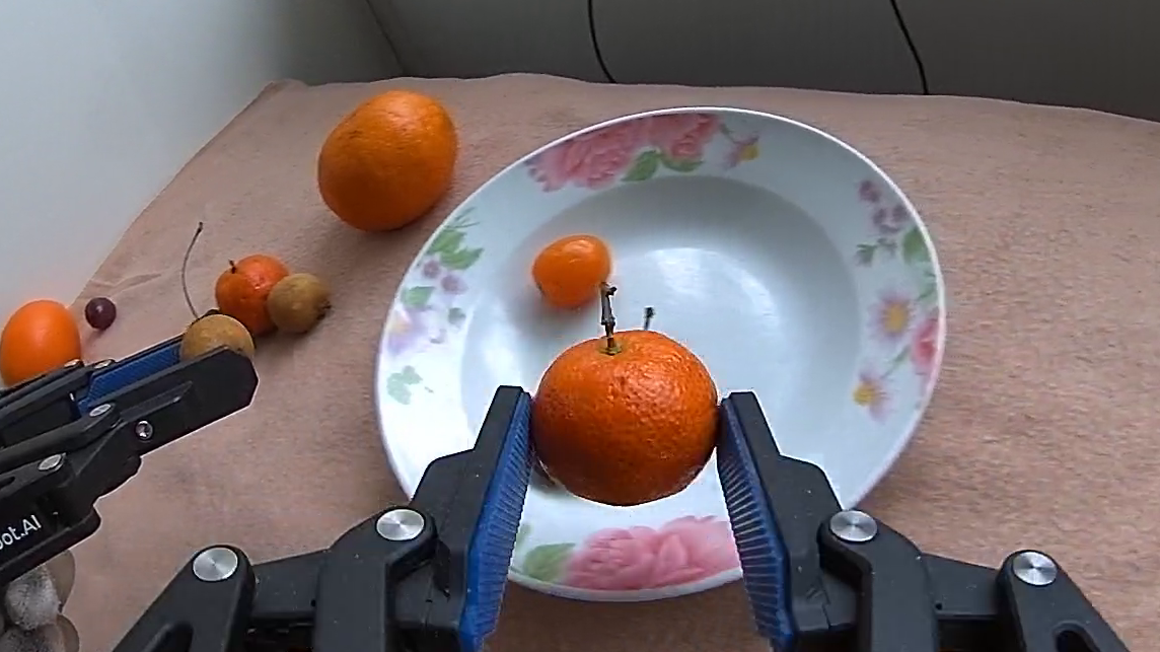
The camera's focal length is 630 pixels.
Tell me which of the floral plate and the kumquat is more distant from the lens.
The kumquat.

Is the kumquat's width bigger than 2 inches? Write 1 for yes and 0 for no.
0

